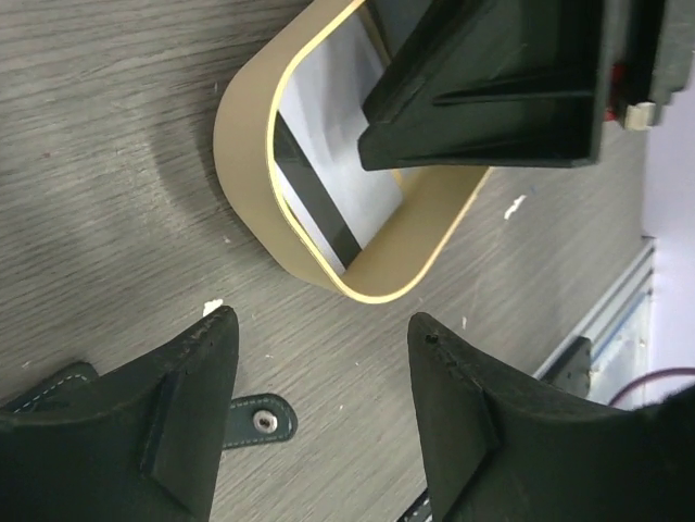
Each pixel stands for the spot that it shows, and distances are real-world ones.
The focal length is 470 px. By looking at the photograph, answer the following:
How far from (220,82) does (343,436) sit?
0.181 meters

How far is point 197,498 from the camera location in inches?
3.98

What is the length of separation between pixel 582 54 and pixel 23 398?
19.9cm

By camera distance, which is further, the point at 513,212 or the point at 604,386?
the point at 604,386

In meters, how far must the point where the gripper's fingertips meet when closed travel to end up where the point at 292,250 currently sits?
0.028

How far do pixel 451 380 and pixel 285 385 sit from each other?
13.1cm

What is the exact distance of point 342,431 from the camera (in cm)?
24.5

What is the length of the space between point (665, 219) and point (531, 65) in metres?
0.513

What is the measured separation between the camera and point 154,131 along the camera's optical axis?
154 millimetres

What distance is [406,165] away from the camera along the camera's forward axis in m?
0.176

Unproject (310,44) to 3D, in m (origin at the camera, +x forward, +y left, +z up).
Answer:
(0.141, 0.011, 0.065)

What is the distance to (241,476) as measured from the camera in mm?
204

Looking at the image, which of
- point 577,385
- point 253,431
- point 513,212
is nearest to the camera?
point 253,431

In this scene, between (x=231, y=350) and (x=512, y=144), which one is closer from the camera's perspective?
(x=231, y=350)

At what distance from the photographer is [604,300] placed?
0.499 m

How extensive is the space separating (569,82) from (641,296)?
533 mm

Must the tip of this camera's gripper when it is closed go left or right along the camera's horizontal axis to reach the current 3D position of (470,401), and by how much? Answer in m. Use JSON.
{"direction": "right", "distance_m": 0.030}

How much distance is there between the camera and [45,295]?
0.139m

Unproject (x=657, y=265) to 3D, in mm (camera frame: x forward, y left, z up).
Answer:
(594, -385, -6)

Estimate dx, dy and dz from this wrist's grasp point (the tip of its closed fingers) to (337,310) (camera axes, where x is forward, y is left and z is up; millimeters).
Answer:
(79, -3, -5)

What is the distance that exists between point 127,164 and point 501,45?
0.124 m

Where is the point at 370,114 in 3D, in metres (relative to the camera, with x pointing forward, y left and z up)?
(0.198, -0.010, 0.061)

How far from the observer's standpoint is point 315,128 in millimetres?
187

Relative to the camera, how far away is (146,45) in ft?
0.486

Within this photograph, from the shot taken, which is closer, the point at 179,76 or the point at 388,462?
the point at 179,76

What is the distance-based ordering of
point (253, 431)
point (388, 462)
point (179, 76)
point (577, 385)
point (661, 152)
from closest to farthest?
1. point (179, 76)
2. point (253, 431)
3. point (388, 462)
4. point (577, 385)
5. point (661, 152)

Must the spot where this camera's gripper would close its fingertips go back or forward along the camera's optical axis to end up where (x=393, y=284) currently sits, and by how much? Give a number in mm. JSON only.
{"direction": "forward", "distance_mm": 43}
